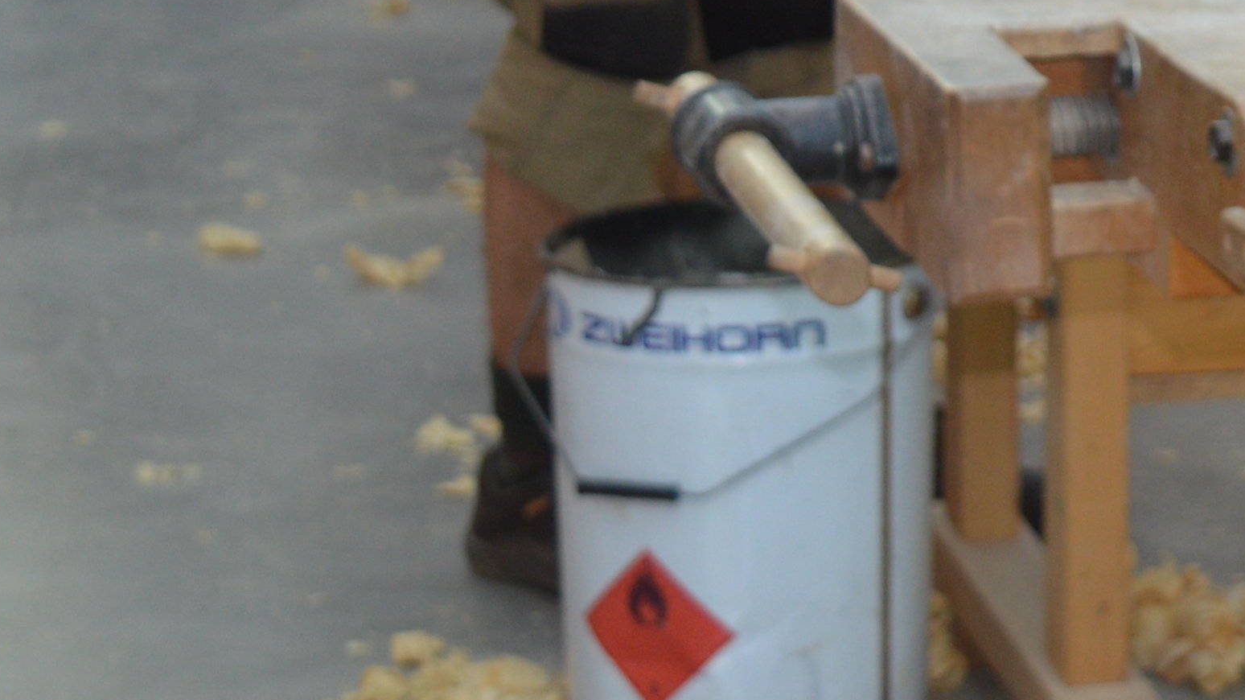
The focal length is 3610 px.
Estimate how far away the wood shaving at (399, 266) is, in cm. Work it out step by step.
Edge pixels: (343, 256), (443, 259)
Actual span ≈ 11.4 cm
Apparent span = √((443 − 343)² + (259 − 256)²) = 100 px
Depth = focal length × actual span / apparent span = 3610 × 11.4 / 100 = 411.5 cm
